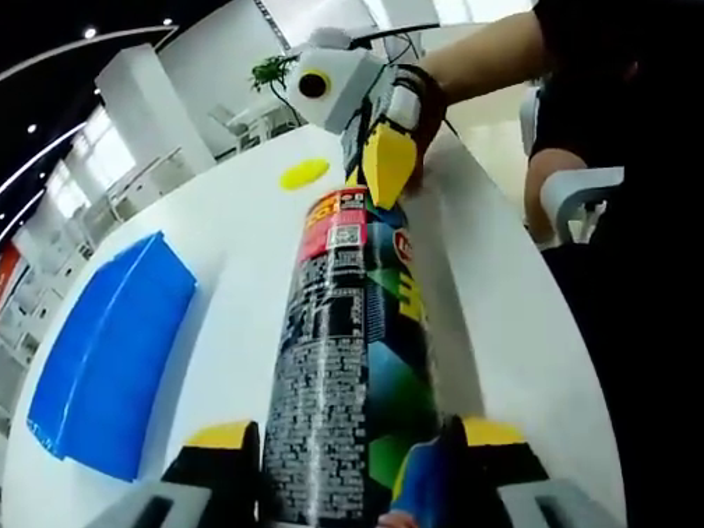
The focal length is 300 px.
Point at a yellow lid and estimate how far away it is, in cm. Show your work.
Pixel: (305, 172)
Edge pixels: (279, 185), (327, 161)
Apparent size = sqrt((327 - 279)^2 + (185 - 161)^2) = 54 px
True size ≈ 7.3 cm
Depth = focal length * true size / apparent size = 300 * 7.3 / 54 = 40.6 cm
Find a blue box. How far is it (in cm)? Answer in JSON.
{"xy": [108, 347], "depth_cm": 15.8}
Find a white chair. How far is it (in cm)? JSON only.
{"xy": [584, 192], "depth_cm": 30.5}
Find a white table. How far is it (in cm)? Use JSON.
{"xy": [240, 256], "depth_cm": 29.1}
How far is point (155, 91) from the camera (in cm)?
255.9
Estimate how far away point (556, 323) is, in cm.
13.4
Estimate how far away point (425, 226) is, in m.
0.22
